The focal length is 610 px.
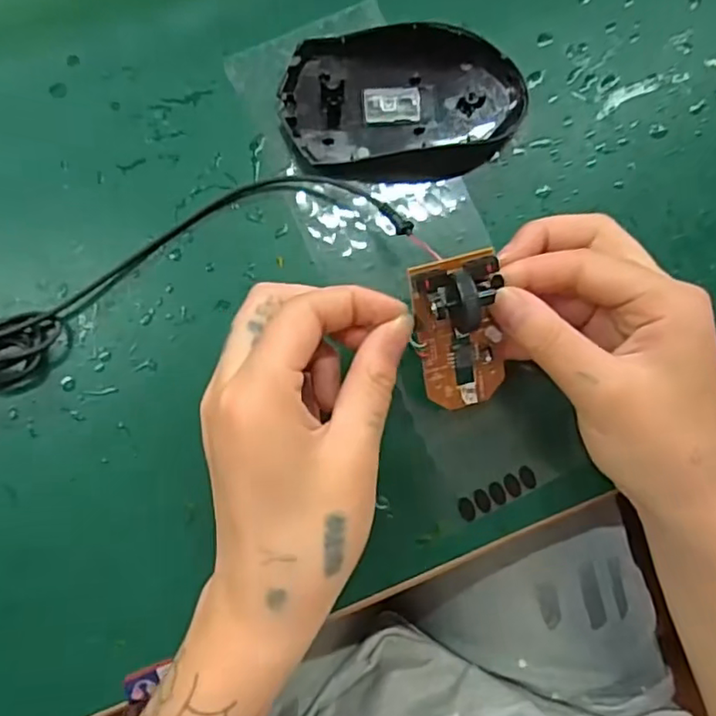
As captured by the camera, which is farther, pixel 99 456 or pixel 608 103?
pixel 608 103

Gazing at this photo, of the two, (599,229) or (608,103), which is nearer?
(599,229)

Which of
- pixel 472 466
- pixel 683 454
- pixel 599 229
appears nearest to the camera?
pixel 683 454

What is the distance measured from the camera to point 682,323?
232mm

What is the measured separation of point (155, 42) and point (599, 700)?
43.7 cm

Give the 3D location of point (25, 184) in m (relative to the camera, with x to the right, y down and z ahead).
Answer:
(-0.153, -0.080, 0.283)

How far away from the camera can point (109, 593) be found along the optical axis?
0.885 ft

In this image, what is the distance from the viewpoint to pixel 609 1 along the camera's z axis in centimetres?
31.3

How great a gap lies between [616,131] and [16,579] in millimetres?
348

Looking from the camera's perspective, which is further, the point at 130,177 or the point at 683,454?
the point at 130,177

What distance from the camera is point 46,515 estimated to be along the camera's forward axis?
268 mm

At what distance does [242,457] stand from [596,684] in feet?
0.950

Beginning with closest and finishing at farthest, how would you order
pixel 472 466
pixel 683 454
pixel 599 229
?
1. pixel 683 454
2. pixel 599 229
3. pixel 472 466

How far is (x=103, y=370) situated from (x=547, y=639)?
29.1cm

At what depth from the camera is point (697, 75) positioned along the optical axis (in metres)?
0.315

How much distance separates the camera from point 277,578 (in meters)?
0.208

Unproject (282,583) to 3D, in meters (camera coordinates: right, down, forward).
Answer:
(-0.026, 0.077, 0.208)

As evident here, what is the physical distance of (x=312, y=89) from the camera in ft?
0.952

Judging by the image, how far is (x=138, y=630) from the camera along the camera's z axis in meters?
0.271

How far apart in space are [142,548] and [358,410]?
12.8 cm

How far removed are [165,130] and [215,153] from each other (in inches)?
1.00

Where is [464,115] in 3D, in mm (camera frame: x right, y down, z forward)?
(52, -118, 299)

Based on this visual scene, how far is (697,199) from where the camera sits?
30.6 centimetres
